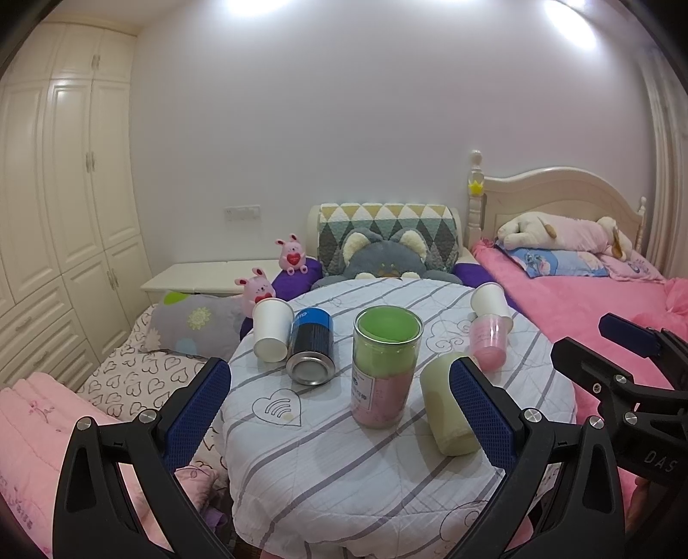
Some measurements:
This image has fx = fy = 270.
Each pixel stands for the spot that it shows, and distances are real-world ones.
point-to-point distance point (173, 423)–point (311, 79) - 1.485 metres
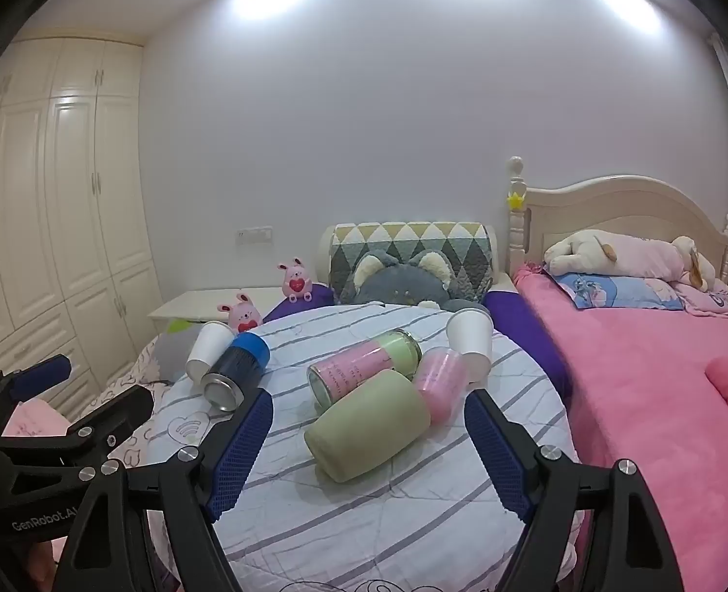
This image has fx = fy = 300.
point-to-point distance point (159, 426)–point (221, 280) - 1.514 metres
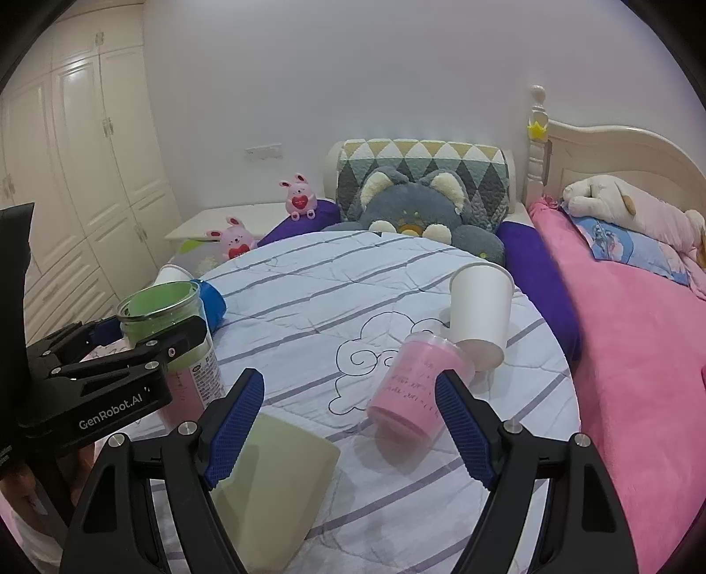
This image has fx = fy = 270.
point-to-point distance point (300, 413)–point (561, 399) - 0.244 metres
